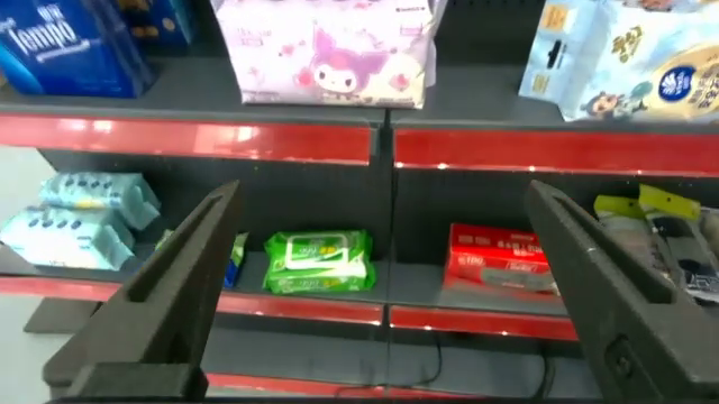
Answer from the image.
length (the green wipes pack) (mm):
197
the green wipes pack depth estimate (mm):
709
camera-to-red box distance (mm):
610
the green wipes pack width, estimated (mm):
122
